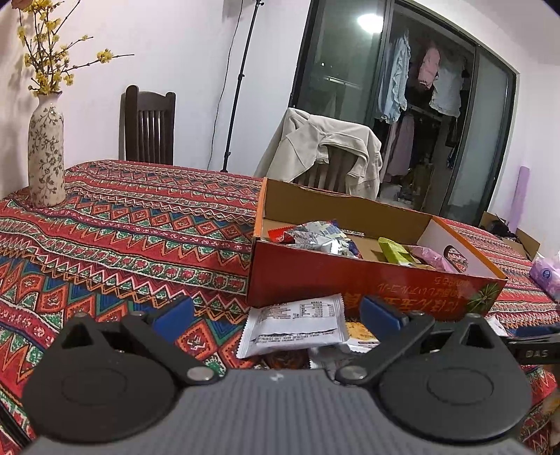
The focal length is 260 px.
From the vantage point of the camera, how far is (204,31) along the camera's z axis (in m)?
1.085

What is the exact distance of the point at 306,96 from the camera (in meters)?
1.820

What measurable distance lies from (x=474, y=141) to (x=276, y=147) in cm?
215.9

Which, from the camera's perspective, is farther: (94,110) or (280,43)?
(280,43)

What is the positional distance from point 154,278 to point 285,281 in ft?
0.436

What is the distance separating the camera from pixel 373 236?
17.86 inches

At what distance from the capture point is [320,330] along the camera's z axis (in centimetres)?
18.7

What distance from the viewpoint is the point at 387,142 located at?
2909 mm

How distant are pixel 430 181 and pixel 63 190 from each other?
4211 mm

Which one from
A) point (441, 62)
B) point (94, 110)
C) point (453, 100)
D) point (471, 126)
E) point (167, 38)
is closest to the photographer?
point (94, 110)

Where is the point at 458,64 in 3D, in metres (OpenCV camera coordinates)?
(2.179, -2.034, 2.087)

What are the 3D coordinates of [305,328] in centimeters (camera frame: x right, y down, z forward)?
(2.1, 7.3, 19.2)

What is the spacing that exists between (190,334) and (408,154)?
367.7 centimetres

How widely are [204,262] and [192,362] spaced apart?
0.764ft

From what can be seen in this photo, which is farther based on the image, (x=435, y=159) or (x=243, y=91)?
(x=435, y=159)

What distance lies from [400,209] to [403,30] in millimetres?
2709

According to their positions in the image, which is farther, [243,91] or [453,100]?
[453,100]

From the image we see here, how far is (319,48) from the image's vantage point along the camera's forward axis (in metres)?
1.678

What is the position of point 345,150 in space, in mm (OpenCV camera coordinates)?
(325, -395, 1183)

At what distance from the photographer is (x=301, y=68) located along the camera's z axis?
1692 millimetres

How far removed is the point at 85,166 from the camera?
51.2 centimetres

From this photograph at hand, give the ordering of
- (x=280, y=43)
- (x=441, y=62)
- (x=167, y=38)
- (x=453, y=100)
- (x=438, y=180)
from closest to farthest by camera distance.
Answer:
1. (x=167, y=38)
2. (x=280, y=43)
3. (x=441, y=62)
4. (x=453, y=100)
5. (x=438, y=180)

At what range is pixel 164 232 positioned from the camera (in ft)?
1.078
